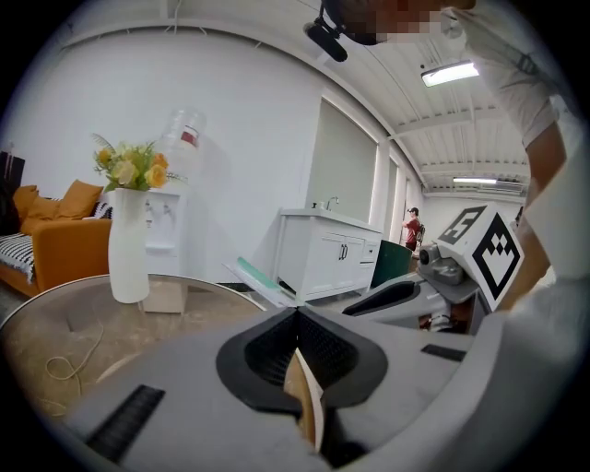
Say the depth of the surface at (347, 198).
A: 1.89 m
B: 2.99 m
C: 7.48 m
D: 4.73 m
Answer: A
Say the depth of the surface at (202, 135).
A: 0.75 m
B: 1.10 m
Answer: A
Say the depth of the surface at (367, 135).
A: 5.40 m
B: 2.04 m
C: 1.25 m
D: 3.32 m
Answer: B
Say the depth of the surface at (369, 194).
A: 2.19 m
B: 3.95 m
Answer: A
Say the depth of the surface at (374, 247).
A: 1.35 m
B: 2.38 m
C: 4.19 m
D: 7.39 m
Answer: A
